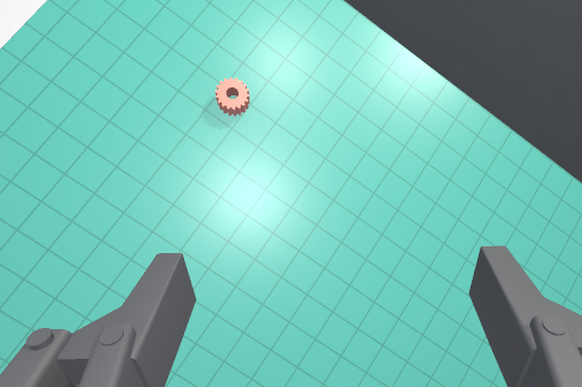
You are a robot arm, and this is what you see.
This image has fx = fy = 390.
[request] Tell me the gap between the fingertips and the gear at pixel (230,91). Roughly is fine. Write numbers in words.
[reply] thirty-four centimetres
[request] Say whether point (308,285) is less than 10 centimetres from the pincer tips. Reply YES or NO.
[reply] NO
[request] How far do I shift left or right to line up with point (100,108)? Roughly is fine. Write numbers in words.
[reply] twenty-three centimetres to the left
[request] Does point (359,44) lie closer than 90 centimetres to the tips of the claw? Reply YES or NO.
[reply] YES
